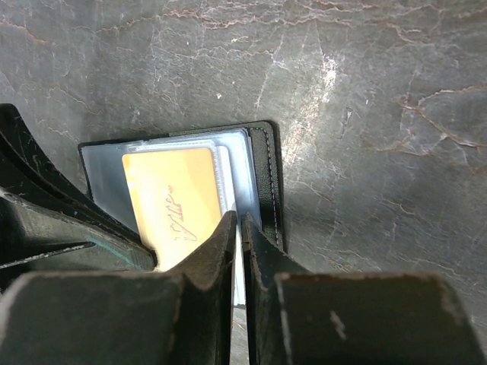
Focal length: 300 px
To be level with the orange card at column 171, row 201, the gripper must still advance 13 millimeters.
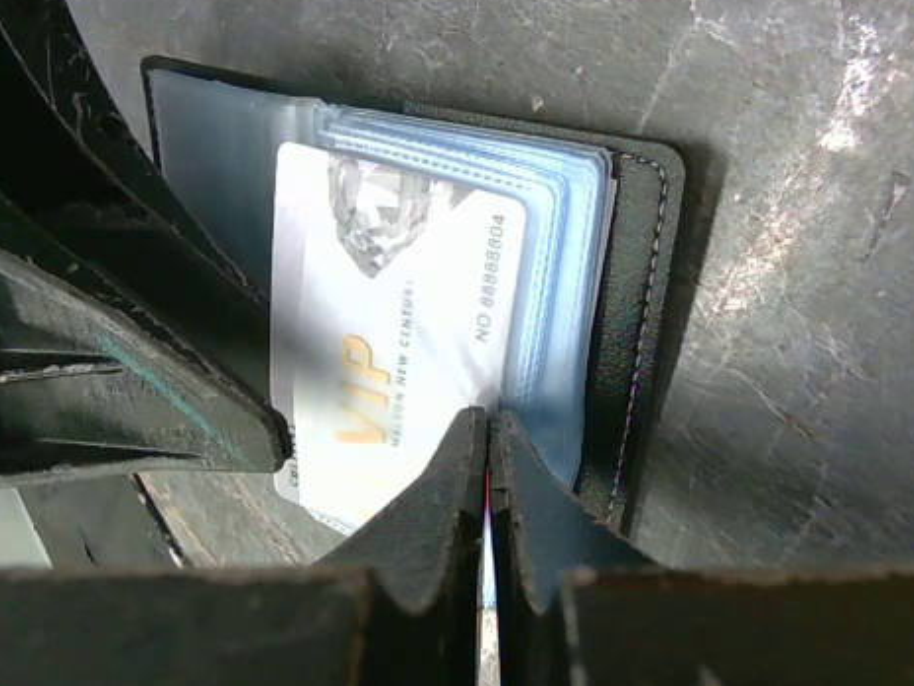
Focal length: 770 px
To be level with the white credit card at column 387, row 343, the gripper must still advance 17 millimeters.
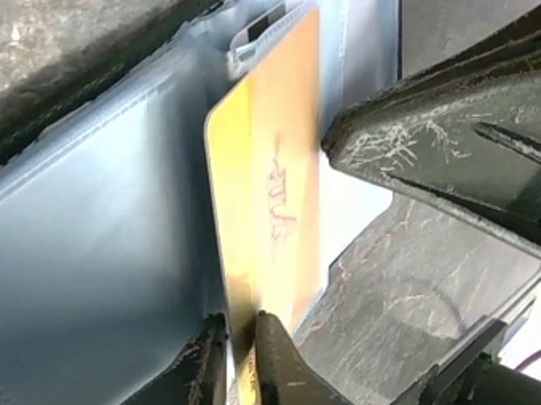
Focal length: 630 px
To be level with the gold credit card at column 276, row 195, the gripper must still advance 20 millimeters.
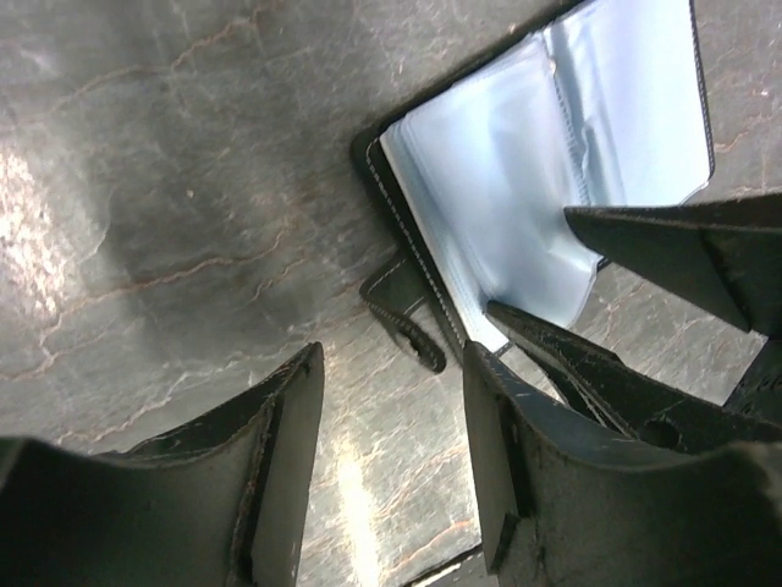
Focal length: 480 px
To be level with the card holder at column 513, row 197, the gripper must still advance 53 millimeters.
